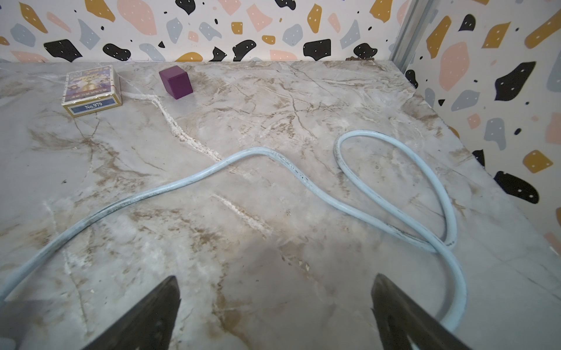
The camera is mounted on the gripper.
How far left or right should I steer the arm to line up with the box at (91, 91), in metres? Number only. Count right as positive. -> -0.252
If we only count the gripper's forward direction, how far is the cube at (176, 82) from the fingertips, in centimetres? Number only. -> 23.7
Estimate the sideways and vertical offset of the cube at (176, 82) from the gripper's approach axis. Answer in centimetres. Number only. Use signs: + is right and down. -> (-14.3, -7.2)
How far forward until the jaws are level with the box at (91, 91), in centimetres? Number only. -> 21.9
